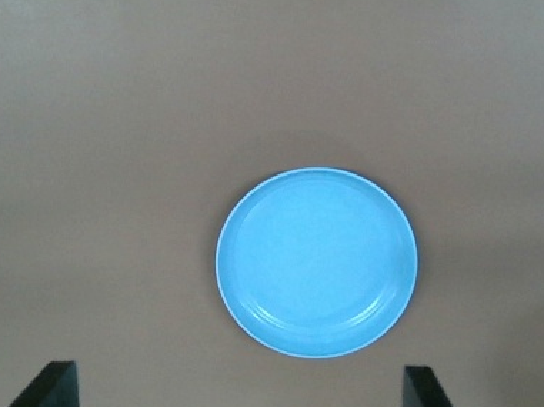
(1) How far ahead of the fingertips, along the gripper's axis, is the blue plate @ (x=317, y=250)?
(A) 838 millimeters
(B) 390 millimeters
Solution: B
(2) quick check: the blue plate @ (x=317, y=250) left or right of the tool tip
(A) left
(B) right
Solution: B
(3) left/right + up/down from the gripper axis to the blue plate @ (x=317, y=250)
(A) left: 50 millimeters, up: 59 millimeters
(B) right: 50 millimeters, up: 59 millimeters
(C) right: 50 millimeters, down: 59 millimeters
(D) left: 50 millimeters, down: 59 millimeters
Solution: C
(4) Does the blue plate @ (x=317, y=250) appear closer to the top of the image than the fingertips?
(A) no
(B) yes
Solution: B
